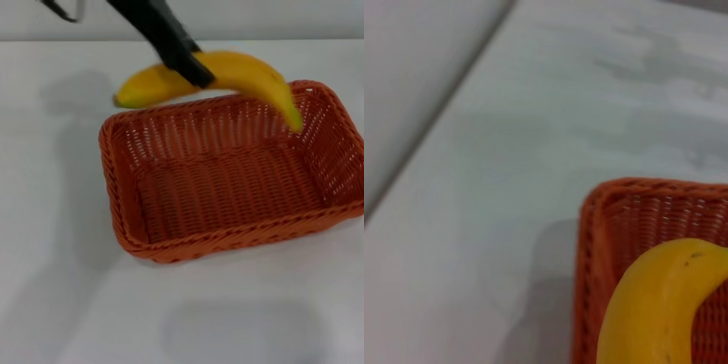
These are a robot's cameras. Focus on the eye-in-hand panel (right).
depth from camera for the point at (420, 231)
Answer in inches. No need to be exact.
approx. 16 in
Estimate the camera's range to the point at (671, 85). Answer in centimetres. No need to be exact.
approx. 54 cm
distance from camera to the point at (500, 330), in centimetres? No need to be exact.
approx. 37 cm
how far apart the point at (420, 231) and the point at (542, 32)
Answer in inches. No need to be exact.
approx. 12 in
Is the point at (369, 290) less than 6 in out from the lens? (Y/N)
N
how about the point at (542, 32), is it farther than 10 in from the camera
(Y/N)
Y
